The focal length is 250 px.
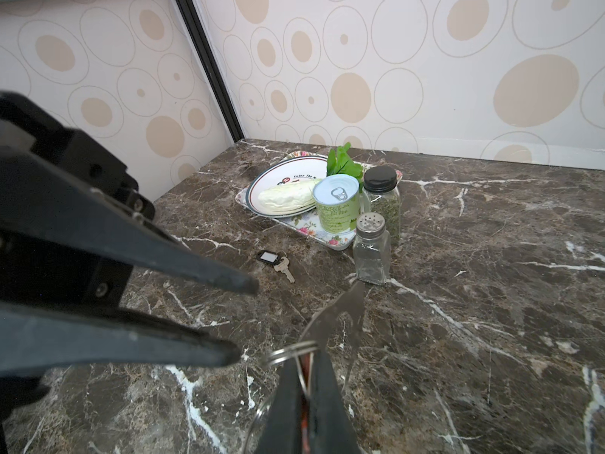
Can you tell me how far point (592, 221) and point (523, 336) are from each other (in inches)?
8.05

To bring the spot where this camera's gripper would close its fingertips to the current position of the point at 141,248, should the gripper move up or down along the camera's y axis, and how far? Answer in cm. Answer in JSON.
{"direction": "up", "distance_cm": 4.3}

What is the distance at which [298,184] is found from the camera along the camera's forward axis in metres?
0.459

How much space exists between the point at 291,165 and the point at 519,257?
17.40 inches

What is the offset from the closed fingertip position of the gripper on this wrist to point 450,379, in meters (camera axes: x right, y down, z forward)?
(0.143, 0.089, 0.150)

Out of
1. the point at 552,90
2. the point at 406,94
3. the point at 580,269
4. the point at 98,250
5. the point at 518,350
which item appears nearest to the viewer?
the point at 98,250

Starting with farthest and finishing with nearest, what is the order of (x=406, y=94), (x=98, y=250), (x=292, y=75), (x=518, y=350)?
(x=292, y=75), (x=406, y=94), (x=518, y=350), (x=98, y=250)

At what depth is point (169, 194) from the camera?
681mm

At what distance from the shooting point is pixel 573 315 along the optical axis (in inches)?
10.05

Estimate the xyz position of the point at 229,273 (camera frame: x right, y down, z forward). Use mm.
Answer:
(-24, 14, 83)

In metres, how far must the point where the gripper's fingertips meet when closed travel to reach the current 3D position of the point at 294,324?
0.242

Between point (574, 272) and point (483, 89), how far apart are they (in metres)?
0.318

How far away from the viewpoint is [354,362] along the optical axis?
0.910ft

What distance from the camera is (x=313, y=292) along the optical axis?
1.163 ft

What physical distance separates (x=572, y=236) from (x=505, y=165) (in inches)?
6.67

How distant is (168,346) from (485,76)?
1.878ft

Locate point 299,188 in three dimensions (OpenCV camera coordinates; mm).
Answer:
(-5, -64, 453)

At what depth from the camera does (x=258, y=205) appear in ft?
1.640

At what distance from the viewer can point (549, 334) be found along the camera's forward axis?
249 millimetres

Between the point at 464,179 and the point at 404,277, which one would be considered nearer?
the point at 404,277

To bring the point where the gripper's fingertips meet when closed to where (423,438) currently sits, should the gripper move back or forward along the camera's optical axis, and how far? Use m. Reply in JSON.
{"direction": "forward", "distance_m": 0.126}

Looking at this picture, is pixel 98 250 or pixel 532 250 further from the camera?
pixel 532 250

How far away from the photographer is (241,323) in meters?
0.348

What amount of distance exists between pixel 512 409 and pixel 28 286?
0.333 m

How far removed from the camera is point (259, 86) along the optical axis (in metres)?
0.727

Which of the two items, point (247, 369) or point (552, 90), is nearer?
point (247, 369)

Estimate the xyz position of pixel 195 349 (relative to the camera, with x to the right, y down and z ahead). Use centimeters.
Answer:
(-3.1, 3.3, 7.5)
